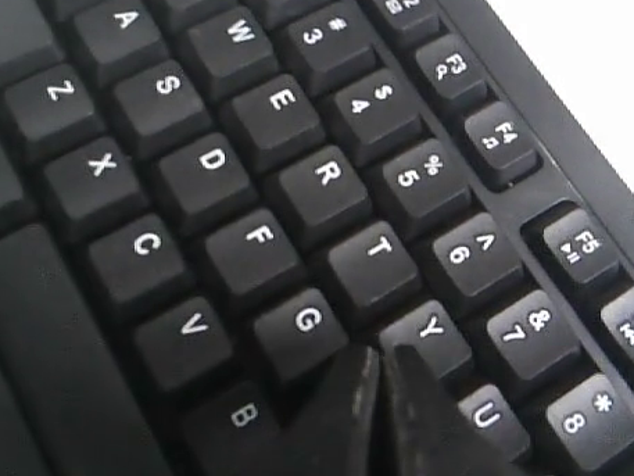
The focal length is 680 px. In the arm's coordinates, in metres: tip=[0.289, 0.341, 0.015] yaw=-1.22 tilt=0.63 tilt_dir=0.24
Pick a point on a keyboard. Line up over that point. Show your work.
Keyboard: pixel (228, 157)
Where the gripper would land: (377, 433)
Error right in the picture ≈ -0.031 m
Error up in the picture ≈ 0.053 m
Picture right, in the arm's axes = (cos(yaw), sin(yaw)) = (cos(-1.22), sin(-1.22)) = (0.344, -0.939)
Picture up, in the arm's axes = (-sin(yaw), cos(yaw)) = (0.939, 0.344)
Move = error right · picture right + error up · picture up = -0.031 · (0.344, -0.939) + 0.053 · (0.939, 0.344) = (0.039, 0.047) m
New position = tip + move = (0.289, 0.341) + (0.039, 0.047) = (0.328, 0.388) m
Distance to move = √(0.039² + 0.047²) = 0.061 m
Lined up to begin with (within 0.02 m)? 0.061 ≥ 0.02, so no
